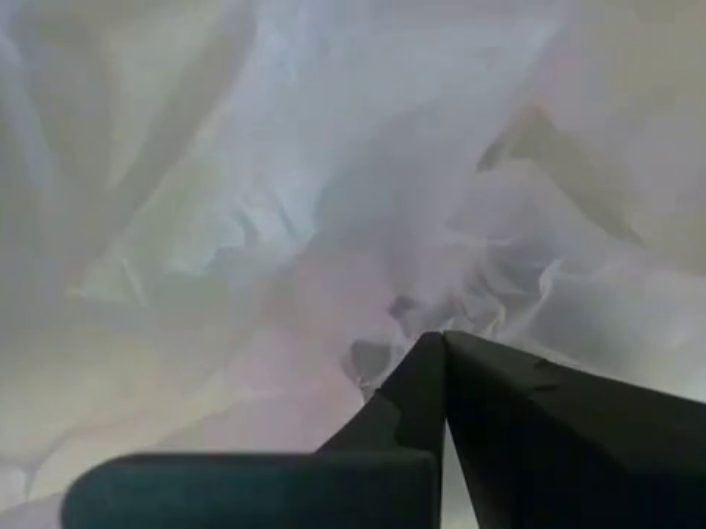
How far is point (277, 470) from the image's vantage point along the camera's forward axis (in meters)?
0.036

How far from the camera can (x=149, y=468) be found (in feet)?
0.122

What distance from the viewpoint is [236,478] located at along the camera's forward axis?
0.035 meters

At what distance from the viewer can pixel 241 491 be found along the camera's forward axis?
0.035m

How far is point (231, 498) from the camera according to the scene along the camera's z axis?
0.117ft

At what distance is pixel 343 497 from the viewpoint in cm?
3.4
